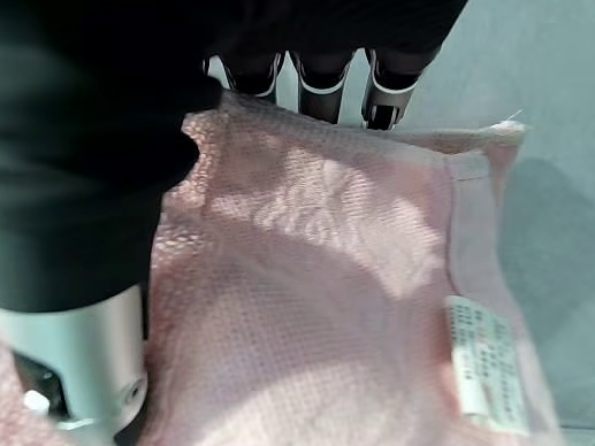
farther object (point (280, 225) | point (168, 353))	Point (280, 225)
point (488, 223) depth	171mm
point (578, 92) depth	198mm
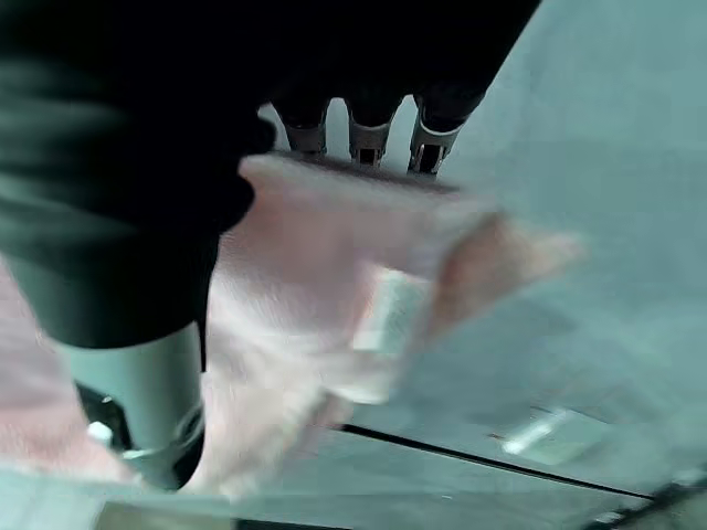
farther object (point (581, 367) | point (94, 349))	Point (581, 367)
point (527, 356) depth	349mm
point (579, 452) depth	464mm
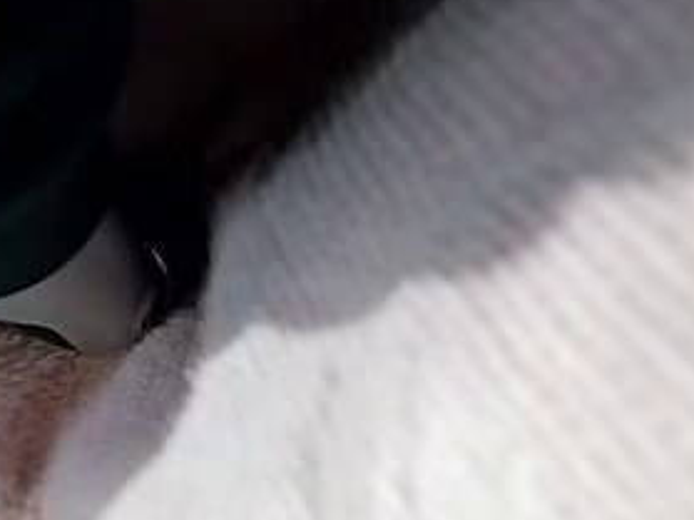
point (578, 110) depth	86mm
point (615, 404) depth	82mm
